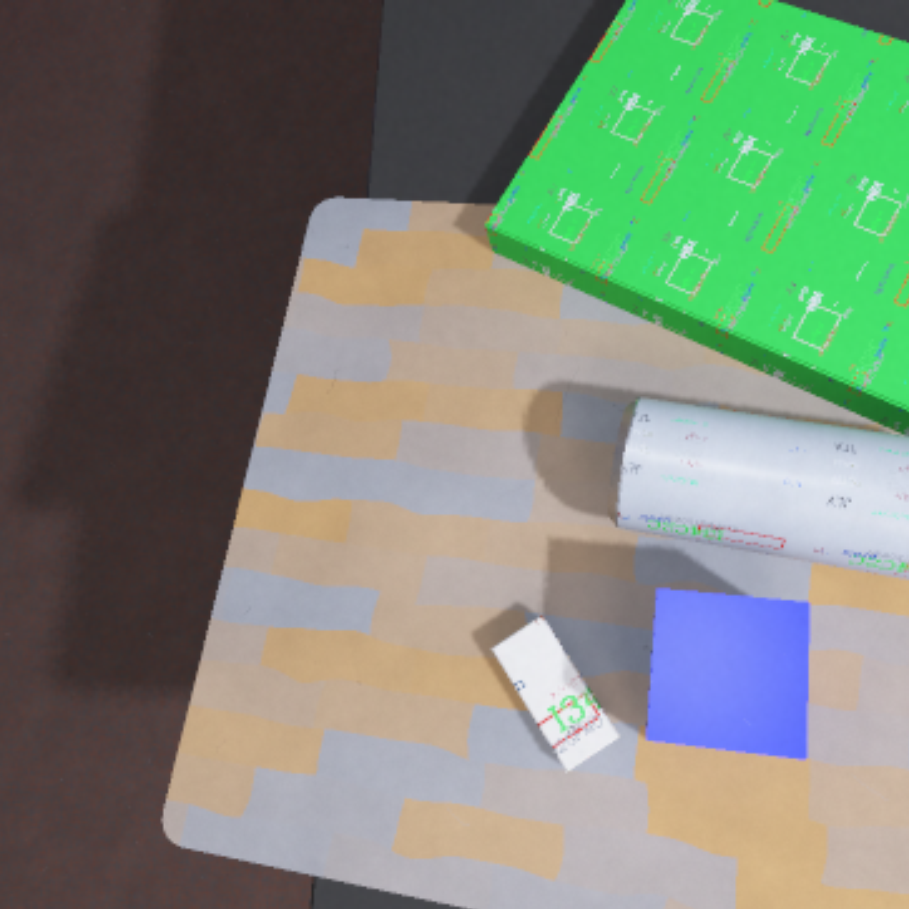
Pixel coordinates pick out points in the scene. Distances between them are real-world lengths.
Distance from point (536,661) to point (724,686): 7.9cm
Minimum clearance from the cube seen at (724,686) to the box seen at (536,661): 1.0cm
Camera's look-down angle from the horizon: 68°
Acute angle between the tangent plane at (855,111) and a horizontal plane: 0°
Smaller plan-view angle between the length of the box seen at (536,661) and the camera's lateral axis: 59°
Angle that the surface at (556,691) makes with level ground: 0°
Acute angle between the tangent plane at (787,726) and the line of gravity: 90°
